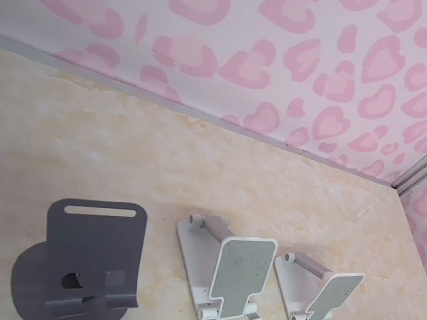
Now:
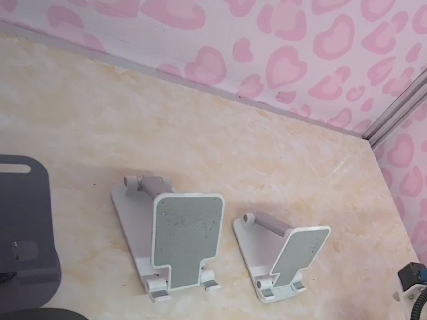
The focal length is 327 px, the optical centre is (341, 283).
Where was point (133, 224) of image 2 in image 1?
[193, 257]
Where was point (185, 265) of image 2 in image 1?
[236, 298]
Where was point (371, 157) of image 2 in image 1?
[398, 205]
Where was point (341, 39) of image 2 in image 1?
[383, 103]
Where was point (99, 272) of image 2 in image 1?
[161, 297]
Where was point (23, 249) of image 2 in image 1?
[114, 277]
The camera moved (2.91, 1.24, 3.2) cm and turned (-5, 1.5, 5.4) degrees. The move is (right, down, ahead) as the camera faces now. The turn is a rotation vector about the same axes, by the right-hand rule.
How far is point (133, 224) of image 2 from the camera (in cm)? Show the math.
In image 1: (193, 257)
Lens distortion: small
Without the rotation = (193, 257) rotated by (5, -1.5, -5.4) degrees = (178, 242)
Parallax in x = 178 − 133 = 45 px
Pixels from centre = 178 − 341 = -163 px
Depth = (focal length × move right − pixels from centre × move ahead) / parallax = (327 × 2.91 − (-163) × 3.2) / 45 = (951.57 − (-521.6)) / 45 = 1473.17 / 45 = 32.7 cm
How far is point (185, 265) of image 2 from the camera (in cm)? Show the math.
In image 1: (236, 298)
Lens distortion: small
Without the rotation = (236, 298) rotated by (5, -1.5, -5.4) degrees = (227, 280)
Parallax in x = 227 − 185 = 42 px
Pixels from centre = 227 − 341 = -114 px
Depth = (focal length × move right − pixels from centre × move ahead) / parallax = (327 × 2.91 − (-114) × 3.2) / 42 = (951.57 − (-364.8)) / 42 = 1316.37 / 42 = 31.3 cm
